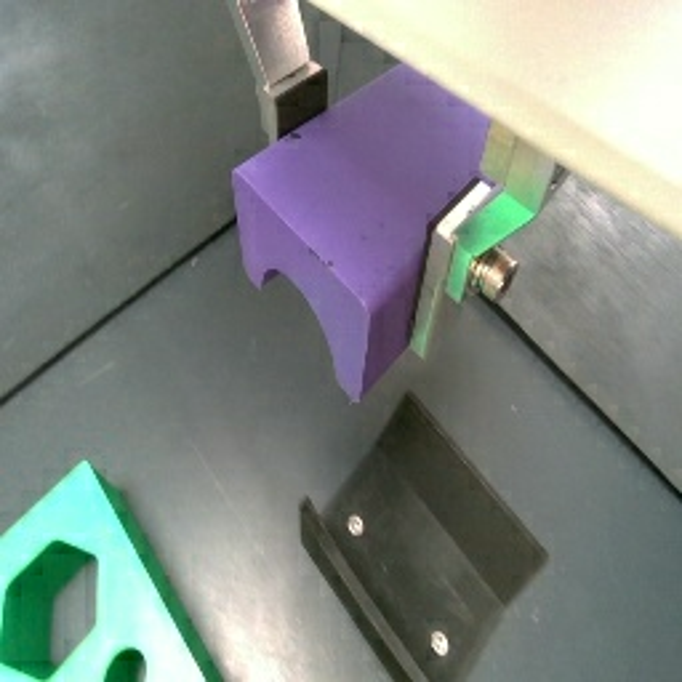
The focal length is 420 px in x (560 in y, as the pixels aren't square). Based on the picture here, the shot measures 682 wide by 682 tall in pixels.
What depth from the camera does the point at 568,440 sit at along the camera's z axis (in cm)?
33.0

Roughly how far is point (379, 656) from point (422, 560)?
5.3 cm

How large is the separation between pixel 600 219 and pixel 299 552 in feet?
0.982

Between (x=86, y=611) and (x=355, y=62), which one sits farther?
(x=355, y=62)

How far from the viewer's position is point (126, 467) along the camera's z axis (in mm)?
302

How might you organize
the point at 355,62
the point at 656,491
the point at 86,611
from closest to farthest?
the point at 86,611 → the point at 656,491 → the point at 355,62

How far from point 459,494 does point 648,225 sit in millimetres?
212

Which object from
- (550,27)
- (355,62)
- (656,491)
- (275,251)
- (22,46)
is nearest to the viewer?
(550,27)

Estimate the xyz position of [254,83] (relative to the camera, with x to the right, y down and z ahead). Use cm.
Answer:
(-7.2, -17.9, 38.1)

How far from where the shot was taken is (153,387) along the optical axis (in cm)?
32.7

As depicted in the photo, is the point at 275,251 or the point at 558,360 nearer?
the point at 275,251

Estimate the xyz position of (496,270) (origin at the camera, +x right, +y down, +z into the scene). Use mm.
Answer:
(43, -15, 110)

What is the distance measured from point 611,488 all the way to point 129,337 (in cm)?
39.3

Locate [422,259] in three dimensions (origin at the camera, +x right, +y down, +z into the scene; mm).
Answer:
(27, -19, 125)

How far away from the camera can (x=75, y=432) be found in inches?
12.18

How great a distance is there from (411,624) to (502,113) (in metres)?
0.259

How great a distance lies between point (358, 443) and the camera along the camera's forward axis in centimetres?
31.9

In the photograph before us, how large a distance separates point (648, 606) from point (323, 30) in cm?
45.2

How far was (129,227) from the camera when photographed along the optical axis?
1.118 ft

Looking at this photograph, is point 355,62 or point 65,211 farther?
point 355,62

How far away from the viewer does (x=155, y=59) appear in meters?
0.335

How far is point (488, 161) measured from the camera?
0.111 meters

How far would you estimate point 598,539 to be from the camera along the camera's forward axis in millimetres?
302
